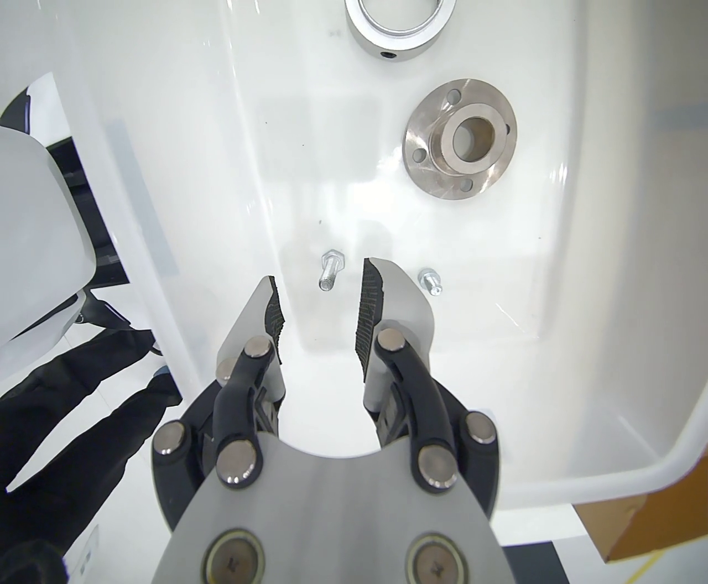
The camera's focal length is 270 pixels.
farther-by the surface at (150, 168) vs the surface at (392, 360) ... 3.1 inches
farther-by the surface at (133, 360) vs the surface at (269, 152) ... 28.4 inches
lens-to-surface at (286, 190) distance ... 6.2 inches
